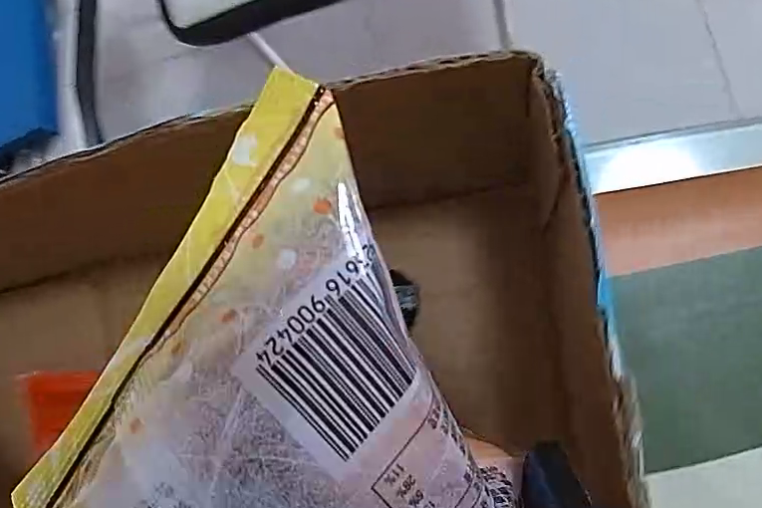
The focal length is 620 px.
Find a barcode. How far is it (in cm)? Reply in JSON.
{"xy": [345, 370], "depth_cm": 8.8}
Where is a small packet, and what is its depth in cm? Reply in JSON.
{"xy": [267, 423], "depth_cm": 8.4}
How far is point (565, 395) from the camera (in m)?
0.227
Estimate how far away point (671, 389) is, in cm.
23.8
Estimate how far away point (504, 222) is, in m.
0.241
